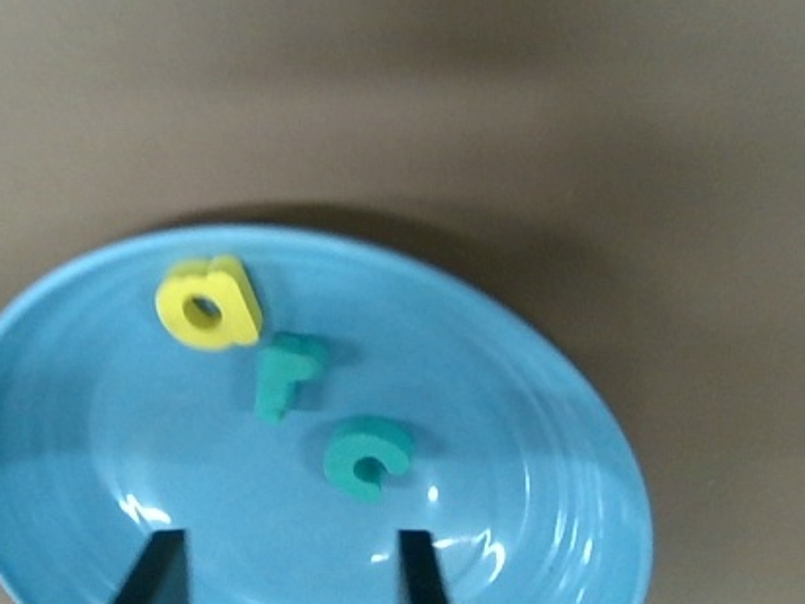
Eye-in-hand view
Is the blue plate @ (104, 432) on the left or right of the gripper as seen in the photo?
Left
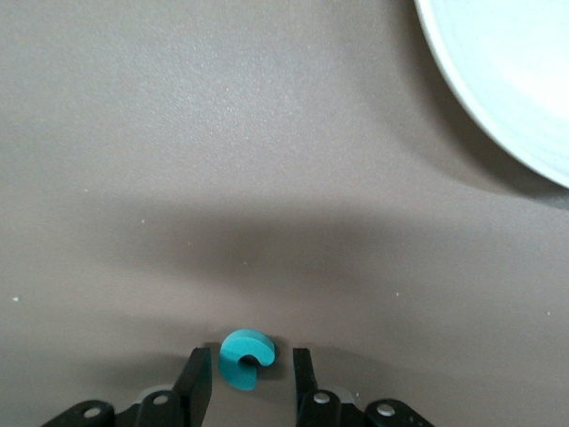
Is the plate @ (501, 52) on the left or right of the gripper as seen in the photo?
Right
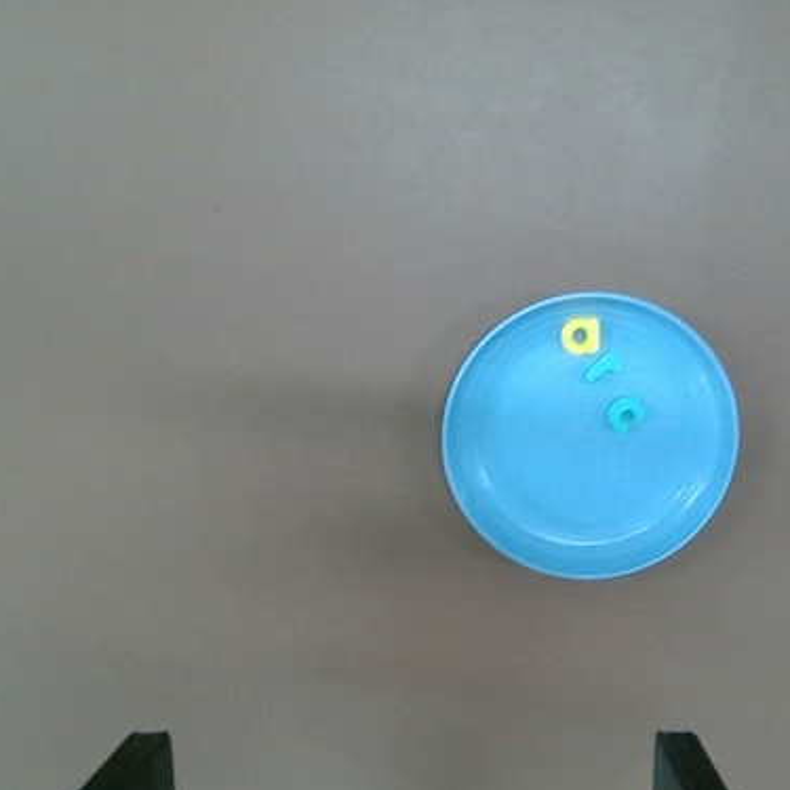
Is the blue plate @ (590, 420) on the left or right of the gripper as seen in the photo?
Right
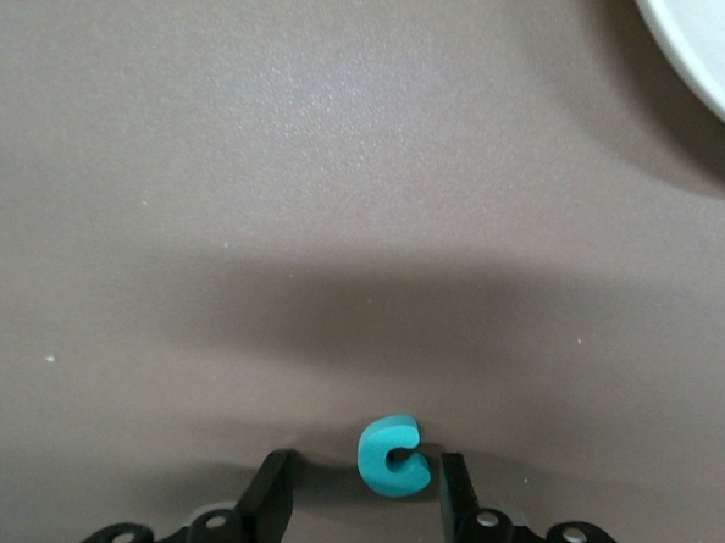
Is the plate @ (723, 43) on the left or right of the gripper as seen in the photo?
Right
